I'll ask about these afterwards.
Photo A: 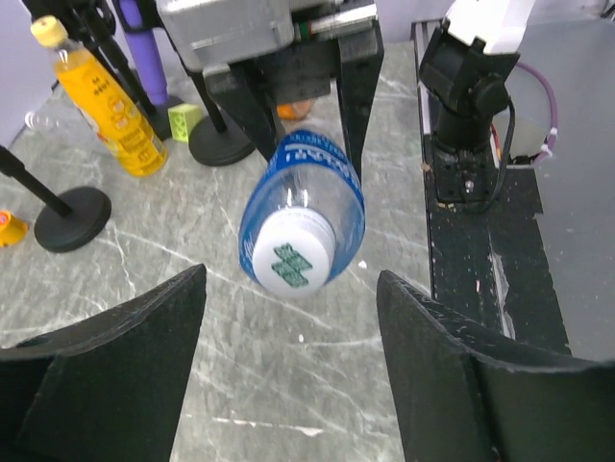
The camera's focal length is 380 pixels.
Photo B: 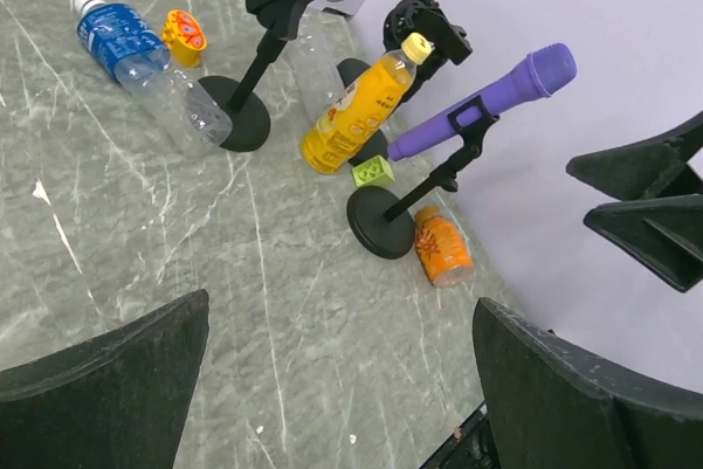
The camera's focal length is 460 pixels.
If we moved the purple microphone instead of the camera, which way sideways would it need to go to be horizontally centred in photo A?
right
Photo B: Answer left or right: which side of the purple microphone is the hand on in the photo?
left
